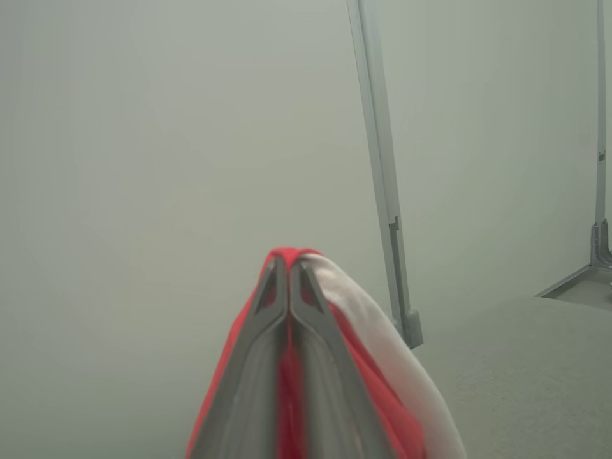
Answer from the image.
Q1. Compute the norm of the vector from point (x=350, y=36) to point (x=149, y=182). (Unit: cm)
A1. roughly 48.9 cm

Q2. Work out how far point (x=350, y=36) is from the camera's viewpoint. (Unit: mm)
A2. roughly 648 mm

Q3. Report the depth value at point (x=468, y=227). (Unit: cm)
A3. roughly 87.3 cm

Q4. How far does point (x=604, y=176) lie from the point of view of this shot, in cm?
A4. roughly 113.6 cm

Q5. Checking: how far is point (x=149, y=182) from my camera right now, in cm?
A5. roughly 52.2 cm

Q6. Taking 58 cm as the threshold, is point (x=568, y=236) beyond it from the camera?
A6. yes

